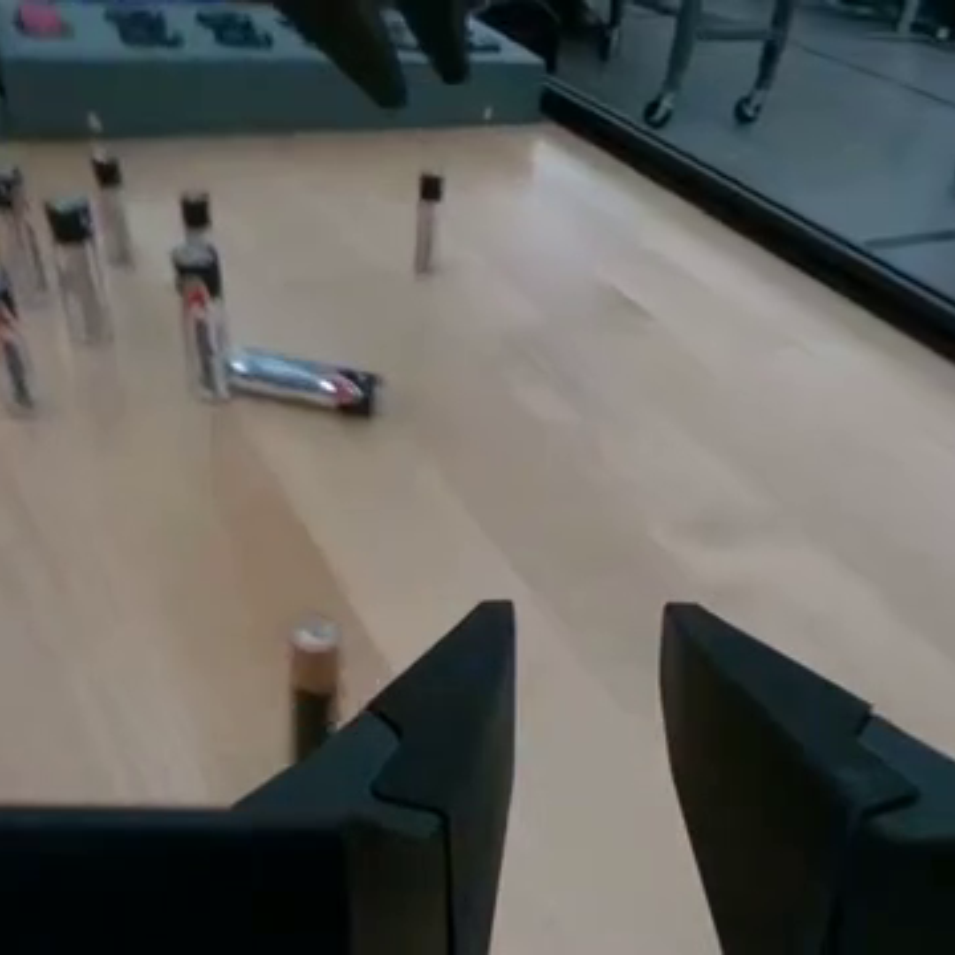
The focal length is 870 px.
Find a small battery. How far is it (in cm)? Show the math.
Location: (197, 266)
Edges: (193, 241), (215, 399)
Size in the image = sqrt((215 - 193)^2 + (399 - 241)^2) = 160 px
Actual size: about 5.1 cm
Distance from the camera = focal length * actual size / size in the image = 870 * 5.1 / 160 = 27.7 cm
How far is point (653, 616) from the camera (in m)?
0.238
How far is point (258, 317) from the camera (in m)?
0.335
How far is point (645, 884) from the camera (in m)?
0.177
